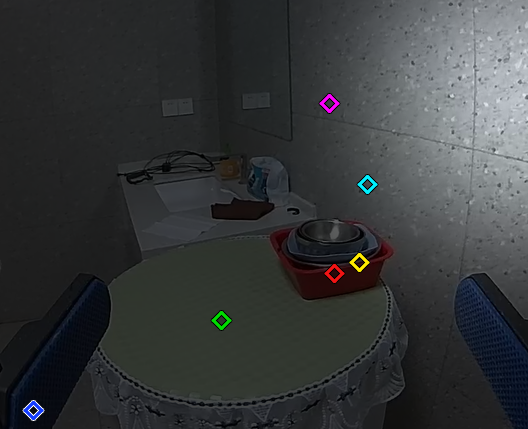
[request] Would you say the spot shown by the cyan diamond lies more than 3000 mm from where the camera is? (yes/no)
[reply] no
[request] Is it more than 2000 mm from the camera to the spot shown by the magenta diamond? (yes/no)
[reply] no
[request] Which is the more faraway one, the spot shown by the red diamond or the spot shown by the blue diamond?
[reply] the spot shown by the red diamond
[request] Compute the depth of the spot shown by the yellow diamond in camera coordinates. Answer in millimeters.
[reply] 761 mm
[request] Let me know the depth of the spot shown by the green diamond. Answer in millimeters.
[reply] 745 mm
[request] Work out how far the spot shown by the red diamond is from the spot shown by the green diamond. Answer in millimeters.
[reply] 226 mm
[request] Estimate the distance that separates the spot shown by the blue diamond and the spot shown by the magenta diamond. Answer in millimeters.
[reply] 1219 mm
